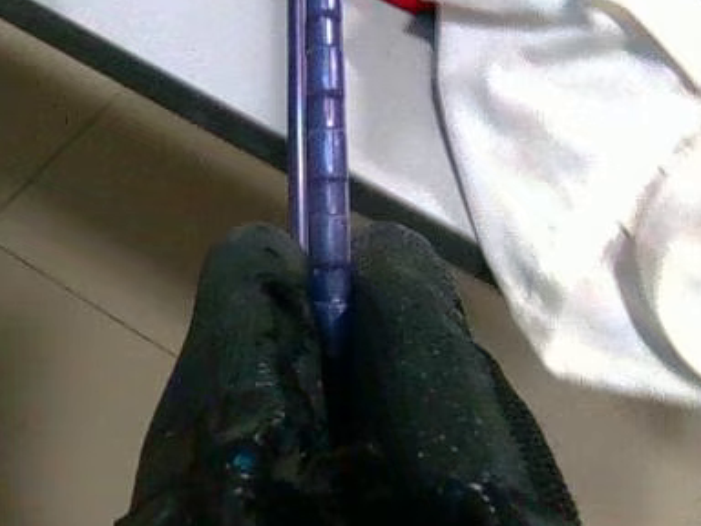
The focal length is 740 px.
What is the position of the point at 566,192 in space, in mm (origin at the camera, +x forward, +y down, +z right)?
(228, -21, 64)

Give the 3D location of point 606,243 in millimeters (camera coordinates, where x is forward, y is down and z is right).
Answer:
(225, -6, 74)

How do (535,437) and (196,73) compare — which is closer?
(535,437)

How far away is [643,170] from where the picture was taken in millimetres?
226

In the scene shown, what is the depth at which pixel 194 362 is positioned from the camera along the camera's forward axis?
0.222ft

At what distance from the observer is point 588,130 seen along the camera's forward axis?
22.9cm

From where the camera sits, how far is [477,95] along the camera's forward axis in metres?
0.247

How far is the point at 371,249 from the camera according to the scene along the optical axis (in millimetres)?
86

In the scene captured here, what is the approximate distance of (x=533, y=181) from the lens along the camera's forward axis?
232mm

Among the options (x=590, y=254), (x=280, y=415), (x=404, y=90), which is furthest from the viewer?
(x=404, y=90)

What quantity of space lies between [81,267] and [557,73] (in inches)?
34.07

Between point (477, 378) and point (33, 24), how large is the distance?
230mm

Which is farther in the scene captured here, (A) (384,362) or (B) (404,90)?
(B) (404,90)

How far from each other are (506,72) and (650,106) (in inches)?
1.73

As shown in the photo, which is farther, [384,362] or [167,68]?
[167,68]

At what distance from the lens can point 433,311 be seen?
7.4 centimetres

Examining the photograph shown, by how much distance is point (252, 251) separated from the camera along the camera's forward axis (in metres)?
0.084

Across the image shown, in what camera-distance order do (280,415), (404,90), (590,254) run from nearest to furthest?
1. (280,415)
2. (590,254)
3. (404,90)

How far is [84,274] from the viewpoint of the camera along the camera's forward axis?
3.205 feet

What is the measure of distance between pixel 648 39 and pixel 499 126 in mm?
49

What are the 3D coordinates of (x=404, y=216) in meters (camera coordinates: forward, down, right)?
(0.244, -0.016, 0.017)

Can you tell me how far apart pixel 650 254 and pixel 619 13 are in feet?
0.233
